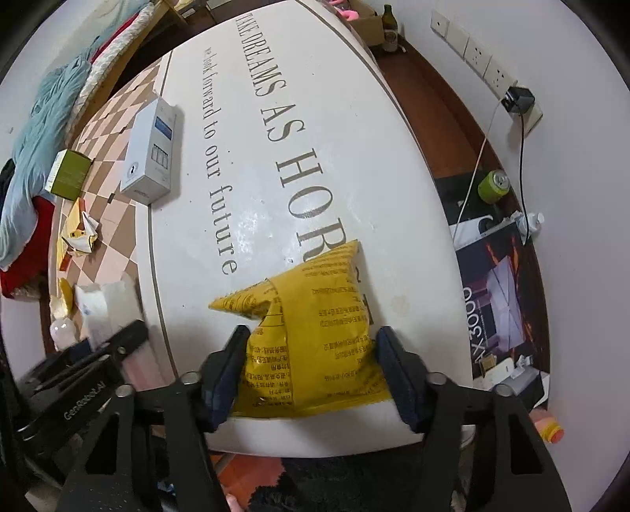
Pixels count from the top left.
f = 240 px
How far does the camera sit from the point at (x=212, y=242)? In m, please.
About 0.163 metres.
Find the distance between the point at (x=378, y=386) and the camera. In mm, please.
About 108 millimetres.
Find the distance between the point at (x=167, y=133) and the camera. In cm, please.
About 18.0 centimetres.
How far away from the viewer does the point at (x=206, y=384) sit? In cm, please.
About 7.3 centimetres.
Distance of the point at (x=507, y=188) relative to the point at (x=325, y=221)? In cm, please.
About 55.7 centimetres.
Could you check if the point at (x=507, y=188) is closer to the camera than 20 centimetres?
No.
